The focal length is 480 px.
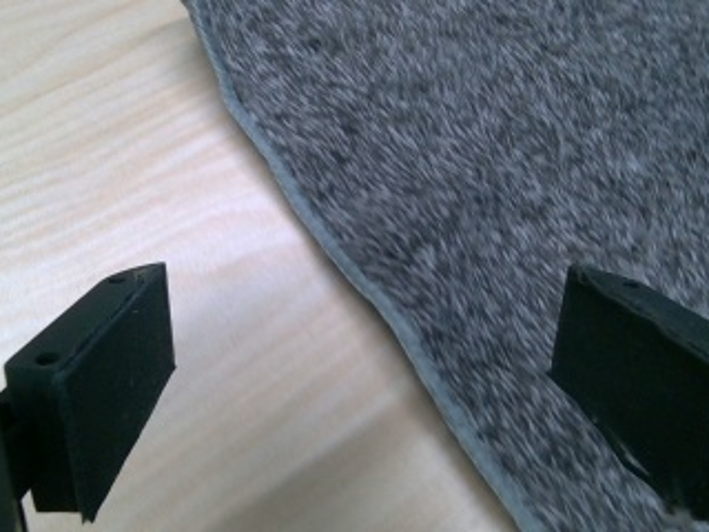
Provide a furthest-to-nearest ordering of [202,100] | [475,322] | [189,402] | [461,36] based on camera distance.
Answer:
[461,36] > [202,100] > [475,322] > [189,402]

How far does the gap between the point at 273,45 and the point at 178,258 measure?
0.10 metres

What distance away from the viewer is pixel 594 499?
5.16 inches

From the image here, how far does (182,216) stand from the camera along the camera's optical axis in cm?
15.3

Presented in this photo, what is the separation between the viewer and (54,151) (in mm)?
156

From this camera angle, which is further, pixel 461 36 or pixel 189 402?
pixel 461 36

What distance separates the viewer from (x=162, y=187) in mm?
156

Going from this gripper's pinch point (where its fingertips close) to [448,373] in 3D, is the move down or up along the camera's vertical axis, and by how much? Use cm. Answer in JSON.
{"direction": "down", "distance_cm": 2.5}

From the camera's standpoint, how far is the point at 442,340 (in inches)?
5.73

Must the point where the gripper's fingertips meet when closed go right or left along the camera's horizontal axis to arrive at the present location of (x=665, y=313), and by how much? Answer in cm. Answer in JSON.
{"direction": "right", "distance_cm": 4.7}

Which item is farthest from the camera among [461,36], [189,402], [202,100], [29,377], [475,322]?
[461,36]

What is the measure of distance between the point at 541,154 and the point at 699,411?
132mm

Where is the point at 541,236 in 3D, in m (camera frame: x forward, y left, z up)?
(0.167, -0.063, 0.010)

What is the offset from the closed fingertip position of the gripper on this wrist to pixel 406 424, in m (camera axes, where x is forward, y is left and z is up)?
(0.023, -0.012, -0.038)

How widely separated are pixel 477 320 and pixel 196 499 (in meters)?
0.10

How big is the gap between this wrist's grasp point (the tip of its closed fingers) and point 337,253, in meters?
0.04

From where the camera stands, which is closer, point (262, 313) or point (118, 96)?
point (262, 313)

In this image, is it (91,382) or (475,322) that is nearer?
(91,382)

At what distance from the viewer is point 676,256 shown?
170 mm

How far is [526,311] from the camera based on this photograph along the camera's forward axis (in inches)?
6.10

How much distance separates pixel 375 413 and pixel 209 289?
61mm

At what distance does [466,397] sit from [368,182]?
7.8 cm

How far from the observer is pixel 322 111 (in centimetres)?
18.0

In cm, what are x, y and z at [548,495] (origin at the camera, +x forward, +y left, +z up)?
(13.0, -5.1, -6.1)

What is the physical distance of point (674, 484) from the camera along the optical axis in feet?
0.24

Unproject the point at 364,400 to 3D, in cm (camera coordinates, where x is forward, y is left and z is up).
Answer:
(13.7, -0.3, -3.8)

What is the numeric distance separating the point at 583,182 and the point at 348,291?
9.7 centimetres
